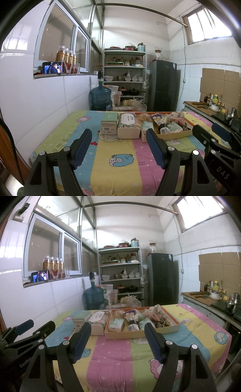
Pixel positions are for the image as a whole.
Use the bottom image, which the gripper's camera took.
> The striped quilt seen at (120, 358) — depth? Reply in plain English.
I'd say 0.8 feet.
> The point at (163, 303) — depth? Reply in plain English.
It's roughly 6.7 feet from the lens.
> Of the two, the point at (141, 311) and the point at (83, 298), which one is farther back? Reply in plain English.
The point at (83, 298) is the more distant one.
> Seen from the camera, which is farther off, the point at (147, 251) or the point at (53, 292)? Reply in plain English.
The point at (147, 251) sits farther back.
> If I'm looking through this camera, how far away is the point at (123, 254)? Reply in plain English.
Around 7.5 feet.
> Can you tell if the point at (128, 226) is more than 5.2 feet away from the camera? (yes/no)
Yes.
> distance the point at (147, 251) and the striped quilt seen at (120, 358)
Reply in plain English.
Straight line: 8.6 feet.
